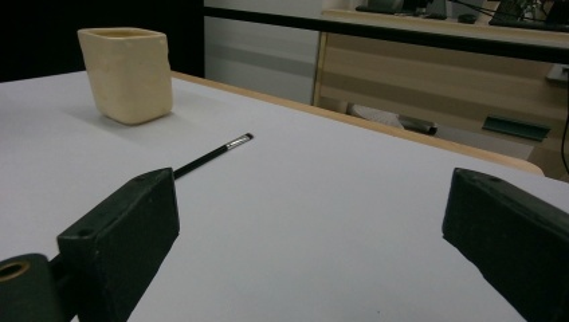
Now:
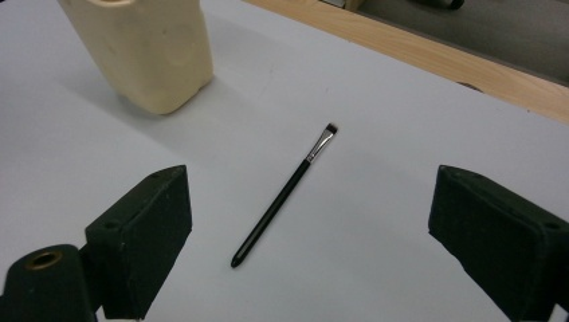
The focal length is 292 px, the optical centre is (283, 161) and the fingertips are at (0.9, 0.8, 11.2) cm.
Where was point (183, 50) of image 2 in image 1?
[151, 80]
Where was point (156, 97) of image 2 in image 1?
[127, 107]
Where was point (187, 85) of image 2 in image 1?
[151, 106]
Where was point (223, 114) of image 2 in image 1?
[173, 128]
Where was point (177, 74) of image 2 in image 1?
[145, 95]
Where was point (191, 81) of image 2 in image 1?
[154, 104]
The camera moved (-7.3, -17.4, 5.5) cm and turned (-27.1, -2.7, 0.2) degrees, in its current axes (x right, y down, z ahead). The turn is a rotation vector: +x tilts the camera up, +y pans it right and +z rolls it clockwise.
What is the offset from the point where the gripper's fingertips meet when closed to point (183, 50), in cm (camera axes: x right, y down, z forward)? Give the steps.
Match in image 1: (151, 80)
Lens distortion: small
Corrected for the turn = (151, 80) rotated by (27.1, 2.7, -0.2) degrees = (130, -102)
Disparity in y = -102 - 50 = -152 px
Pixels from centre = -102 - 161 = -263 px
Depth = (focal length * move down - pixels from centre * move ahead) / disparity = (292 * (-17.4) - (-263) * 5.5) / (-152) = (-5080.8 - (-1446.5)) / (-152) = -3634.3 / (-152) = 23.9 cm
Right of the camera = (x - centre x) * depth / focal length = (183 - 283) * 23.9 / 292 = -8.2 cm
Down from the camera = (y - centre y) * depth / focal length = (50 - 161) * 23.9 / 292 = -9.1 cm
Offset = (right, down, depth) - fingertips = (-8.2, -9.1, 23.9) - (0.9, 0.8, 11.2) = (-9.1, -9.9, 12.7) cm
Between the fingers? no
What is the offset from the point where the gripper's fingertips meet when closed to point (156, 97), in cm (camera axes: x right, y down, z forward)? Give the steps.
Match in image 1: (127, 107)
Lens distortion: small
Corrected for the turn = (127, 107) rotated by (27.1, 2.7, -0.2) degrees = (110, -59)
Disparity in y = -59 - 97 = -156 px
Pixels from centre = -59 - 161 = -220 px
Depth = (focal length * move down - pixels from centre * move ahead) / disparity = (292 * (-17.4) - (-220) * 5.5) / (-156) = (-5080.8 - (-1210)) / (-156) = -3870.8 / (-156) = 24.8 cm
Right of the camera = (x - centre x) * depth / focal length = (156 - 283) * 24.8 / 292 = -10.8 cm
Down from the camera = (y - centre y) * depth / focal length = (97 - 161) * 24.8 / 292 = -5.4 cm
Offset = (right, down, depth) - fingertips = (-10.8, -5.4, 24.8) - (0.9, 0.8, 11.2) = (-11.7, -6.2, 13.6) cm
Between the fingers? no
